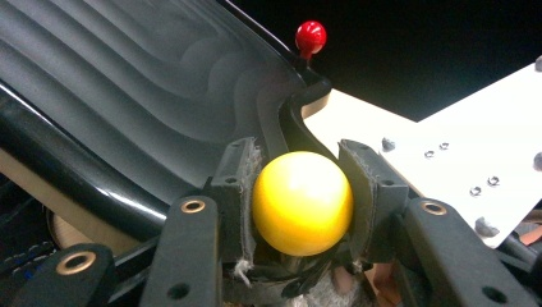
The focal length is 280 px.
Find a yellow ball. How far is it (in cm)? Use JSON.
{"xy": [302, 197], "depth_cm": 8.3}
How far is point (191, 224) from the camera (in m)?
0.064
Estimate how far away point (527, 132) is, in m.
0.098
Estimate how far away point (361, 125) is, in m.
0.480
